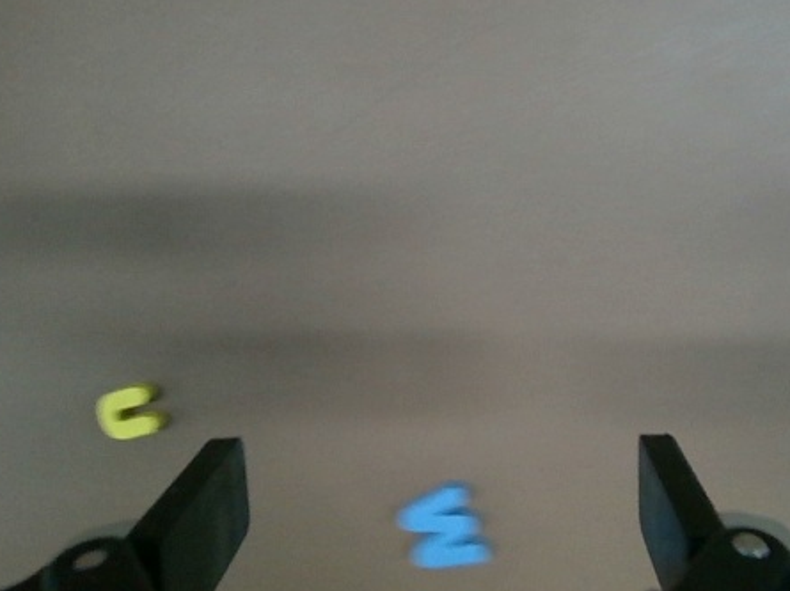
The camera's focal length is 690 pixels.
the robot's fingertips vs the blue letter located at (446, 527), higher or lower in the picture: Higher
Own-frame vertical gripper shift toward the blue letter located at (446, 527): Down
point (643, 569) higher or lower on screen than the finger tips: Lower
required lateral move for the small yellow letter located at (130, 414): Left
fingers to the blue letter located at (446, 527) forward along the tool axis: 14.3 cm
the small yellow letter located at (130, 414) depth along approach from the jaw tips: 15.8 cm
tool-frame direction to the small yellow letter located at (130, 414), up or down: Down
